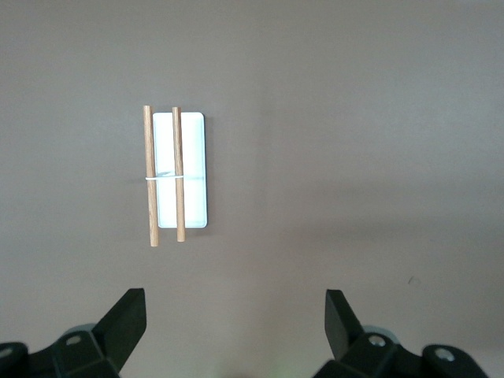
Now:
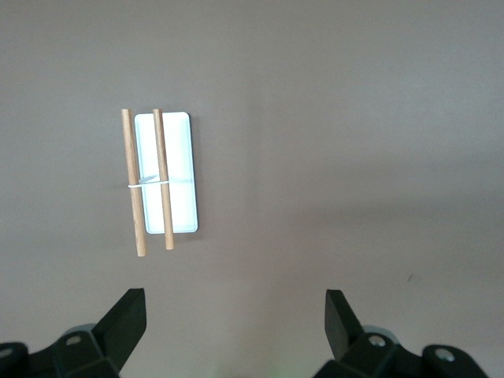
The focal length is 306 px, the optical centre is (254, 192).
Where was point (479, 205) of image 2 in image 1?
[478, 211]
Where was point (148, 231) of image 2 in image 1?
[159, 225]
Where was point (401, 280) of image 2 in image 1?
[401, 282]
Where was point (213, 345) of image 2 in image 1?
[216, 339]
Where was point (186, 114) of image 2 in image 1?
[201, 114]
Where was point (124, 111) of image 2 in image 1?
[145, 107]
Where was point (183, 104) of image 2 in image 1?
[198, 104]
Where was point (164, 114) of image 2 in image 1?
[181, 113]
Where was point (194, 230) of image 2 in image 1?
[204, 226]
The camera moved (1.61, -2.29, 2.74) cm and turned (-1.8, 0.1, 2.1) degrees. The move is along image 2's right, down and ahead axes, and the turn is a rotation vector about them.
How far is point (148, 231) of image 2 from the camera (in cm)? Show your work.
In image 1: (159, 225)
Lens distortion: small
With the camera's turn undone = (159, 225) rotated by (1.8, -0.1, -2.1) degrees = (160, 219)
Parallax in x = 160 - 148 = 12 px
Pixels from centre = 160 - 254 = -94 px
Depth = (focal length × move right - pixels from centre × move ahead) / parallax = (306 × 1.61 - (-94) × 2.74) / 12 = (492.66 - (-257.56)) / 12 = 750.22 / 12 = 62.5 cm
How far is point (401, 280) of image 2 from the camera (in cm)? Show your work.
In image 1: (401, 282)
Lens distortion: small
With the camera's turn undone = (401, 282) rotated by (1.8, -0.1, -2.1) degrees = (402, 266)
Parallax in y = 266 - 280 = -14 px
Pixels from centre = 266 - 192 = 74 px
Depth = (focal length × move down - pixels from centre × move ahead) / parallax = (306 × (-2.29) - 74 × 2.74) / (-14) = (-700.74 - 202.76) / (-14) = -903.5 / (-14) = 64.5 cm
